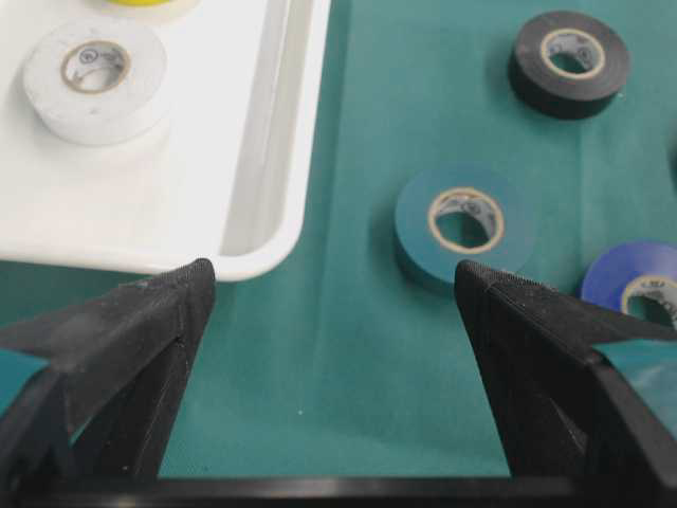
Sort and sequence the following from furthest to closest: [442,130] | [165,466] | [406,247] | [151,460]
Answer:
1. [442,130]
2. [406,247]
3. [165,466]
4. [151,460]

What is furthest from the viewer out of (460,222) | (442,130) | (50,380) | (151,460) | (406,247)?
(442,130)

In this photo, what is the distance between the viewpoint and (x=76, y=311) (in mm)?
118

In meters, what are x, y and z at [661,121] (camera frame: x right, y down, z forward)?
(0.192, -0.074, 0.387)

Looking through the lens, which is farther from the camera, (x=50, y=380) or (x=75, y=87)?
(x=75, y=87)

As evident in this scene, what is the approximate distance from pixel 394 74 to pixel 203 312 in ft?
0.896

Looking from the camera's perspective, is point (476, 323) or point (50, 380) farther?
point (476, 323)

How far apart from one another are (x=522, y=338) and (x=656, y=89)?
33.6 cm

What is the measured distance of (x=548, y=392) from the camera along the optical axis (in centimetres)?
11.4

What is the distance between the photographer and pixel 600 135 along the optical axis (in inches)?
14.96

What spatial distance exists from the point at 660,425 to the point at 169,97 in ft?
1.080

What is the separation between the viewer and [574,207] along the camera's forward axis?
0.358 meters

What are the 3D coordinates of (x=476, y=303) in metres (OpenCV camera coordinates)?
(0.033, 0.012, 0.149)

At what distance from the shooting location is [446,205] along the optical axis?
1.126ft

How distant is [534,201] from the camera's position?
1.179 ft

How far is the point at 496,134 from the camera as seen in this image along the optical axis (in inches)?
14.87

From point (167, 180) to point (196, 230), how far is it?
0.034m

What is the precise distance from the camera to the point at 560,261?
344 millimetres

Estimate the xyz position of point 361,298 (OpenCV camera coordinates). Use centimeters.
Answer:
(1.6, 2.5, 33.1)

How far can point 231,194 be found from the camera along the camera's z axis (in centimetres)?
35.3

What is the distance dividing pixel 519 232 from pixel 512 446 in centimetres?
21.4

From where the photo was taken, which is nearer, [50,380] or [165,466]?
[50,380]

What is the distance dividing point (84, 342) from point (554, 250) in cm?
28.8
